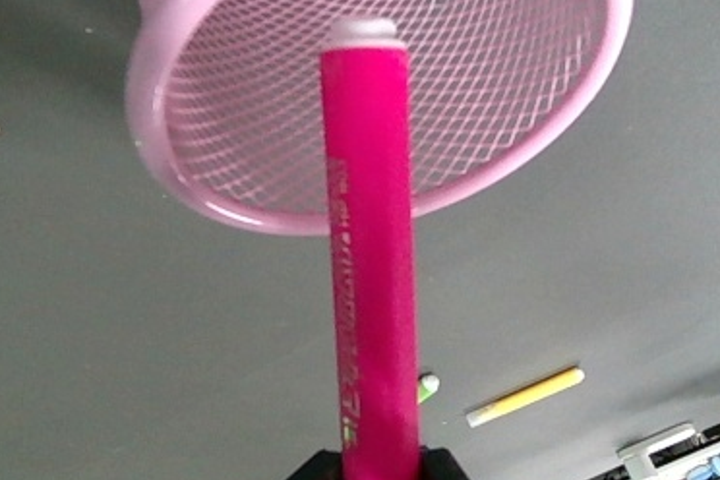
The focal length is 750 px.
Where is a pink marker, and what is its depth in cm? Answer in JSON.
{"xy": [362, 55], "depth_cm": 11.7}
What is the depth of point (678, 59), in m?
0.34
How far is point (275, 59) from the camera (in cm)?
17.7
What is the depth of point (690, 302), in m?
0.71
